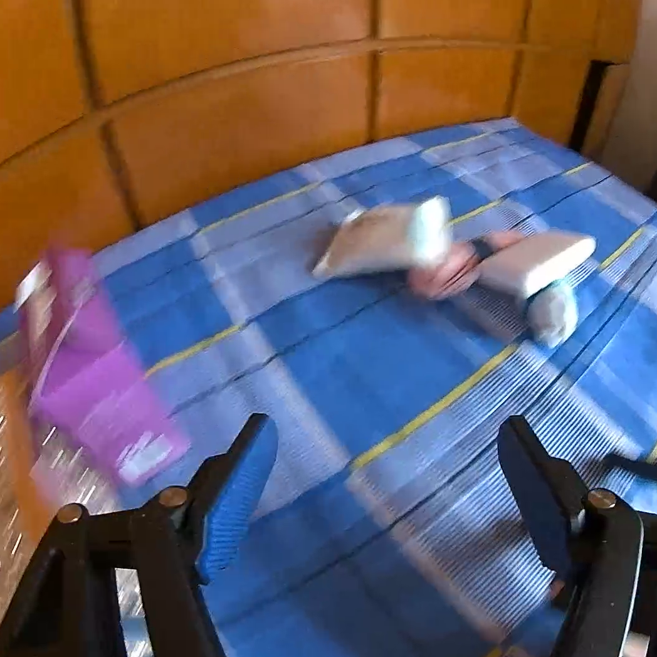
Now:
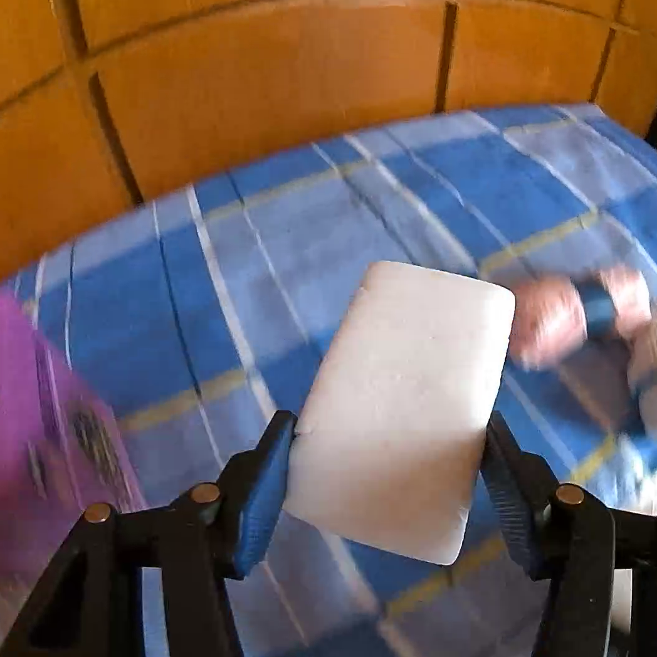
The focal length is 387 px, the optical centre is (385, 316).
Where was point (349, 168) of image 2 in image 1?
[306, 187]
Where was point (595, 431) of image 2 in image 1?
[498, 342]
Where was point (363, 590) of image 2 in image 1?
[337, 446]
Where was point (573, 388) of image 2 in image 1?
[478, 315]
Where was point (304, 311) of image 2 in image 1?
[280, 283]
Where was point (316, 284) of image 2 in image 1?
[287, 265]
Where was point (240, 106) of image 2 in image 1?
[218, 146]
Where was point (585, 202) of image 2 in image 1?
[490, 193]
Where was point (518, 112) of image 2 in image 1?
[440, 132]
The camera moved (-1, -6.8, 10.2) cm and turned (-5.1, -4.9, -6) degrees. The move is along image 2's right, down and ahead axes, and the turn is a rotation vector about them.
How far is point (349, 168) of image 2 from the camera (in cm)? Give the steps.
Match in image 1: (306, 187)
Lens distortion: too large to triangulate
Depth by eye ≈ 34.6 cm
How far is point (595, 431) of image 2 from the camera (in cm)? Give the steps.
Match in image 1: (498, 342)
Lens distortion: too large to triangulate
Depth by eye ≈ 20.6 cm
